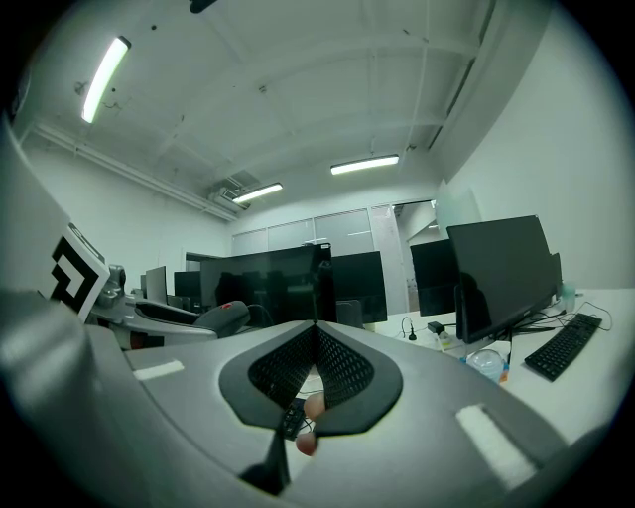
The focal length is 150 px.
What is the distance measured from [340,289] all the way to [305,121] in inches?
106.24

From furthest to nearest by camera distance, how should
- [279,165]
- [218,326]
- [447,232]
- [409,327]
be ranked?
[279,165], [409,327], [447,232], [218,326]

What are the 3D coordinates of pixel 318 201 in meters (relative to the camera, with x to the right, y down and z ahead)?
(0.017, -1.034, 3.173)

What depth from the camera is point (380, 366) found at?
0.164ft

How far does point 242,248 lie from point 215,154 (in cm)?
225.2

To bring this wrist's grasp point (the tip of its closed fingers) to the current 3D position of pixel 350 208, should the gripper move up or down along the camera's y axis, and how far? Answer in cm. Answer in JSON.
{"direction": "up", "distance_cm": 88.4}

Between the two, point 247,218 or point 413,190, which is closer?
point 413,190

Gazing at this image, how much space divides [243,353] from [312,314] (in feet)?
1.267

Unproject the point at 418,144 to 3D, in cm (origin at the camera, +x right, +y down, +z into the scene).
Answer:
(220.9, -232.4, 254.3)

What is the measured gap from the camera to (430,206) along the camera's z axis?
267.1cm

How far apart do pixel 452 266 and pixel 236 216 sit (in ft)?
14.610

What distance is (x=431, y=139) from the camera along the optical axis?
7.582 ft

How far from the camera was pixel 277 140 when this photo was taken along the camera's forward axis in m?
2.366

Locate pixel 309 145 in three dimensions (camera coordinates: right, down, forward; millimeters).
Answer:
(-178, -2029, 2578)

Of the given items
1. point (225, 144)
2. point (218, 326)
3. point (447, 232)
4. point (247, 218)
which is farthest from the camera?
point (247, 218)

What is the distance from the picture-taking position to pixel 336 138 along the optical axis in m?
2.440

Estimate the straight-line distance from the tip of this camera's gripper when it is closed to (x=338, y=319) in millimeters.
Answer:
483

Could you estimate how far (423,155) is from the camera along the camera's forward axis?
2648 millimetres

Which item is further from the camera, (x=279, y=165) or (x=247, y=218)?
(x=247, y=218)

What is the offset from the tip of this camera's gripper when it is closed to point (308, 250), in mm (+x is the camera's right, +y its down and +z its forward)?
(-23, -50, 335)

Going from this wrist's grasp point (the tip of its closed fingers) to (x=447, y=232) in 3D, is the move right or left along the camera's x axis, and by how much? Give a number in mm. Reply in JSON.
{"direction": "right", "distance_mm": 409}

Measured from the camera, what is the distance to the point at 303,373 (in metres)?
0.081

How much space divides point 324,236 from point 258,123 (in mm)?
2394

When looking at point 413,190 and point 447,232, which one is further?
point 413,190

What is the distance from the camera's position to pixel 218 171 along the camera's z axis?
2.683 metres

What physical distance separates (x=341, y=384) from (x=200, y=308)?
1450 millimetres

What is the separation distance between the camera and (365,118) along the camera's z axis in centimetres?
201.0
